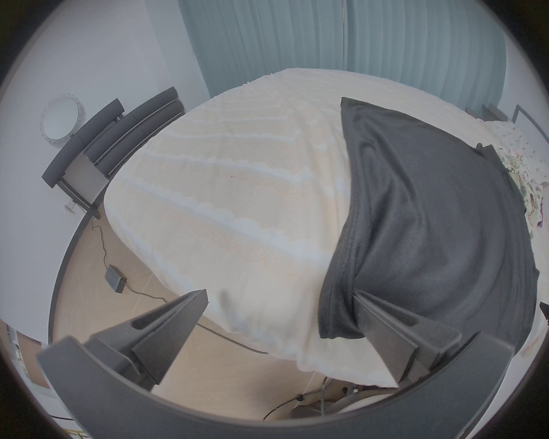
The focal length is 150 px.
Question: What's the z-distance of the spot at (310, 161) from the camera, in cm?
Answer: ~16.8 centimeters.

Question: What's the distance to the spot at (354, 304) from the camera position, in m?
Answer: ~0.077 meters.

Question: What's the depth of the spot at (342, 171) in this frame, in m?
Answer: ~0.153 meters.

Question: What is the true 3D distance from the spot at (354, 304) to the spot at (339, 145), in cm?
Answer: ~18.8 centimeters.

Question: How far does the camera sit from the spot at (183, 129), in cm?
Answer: ~29.9 centimeters.

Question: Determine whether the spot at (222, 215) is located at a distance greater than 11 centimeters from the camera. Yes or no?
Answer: Yes.

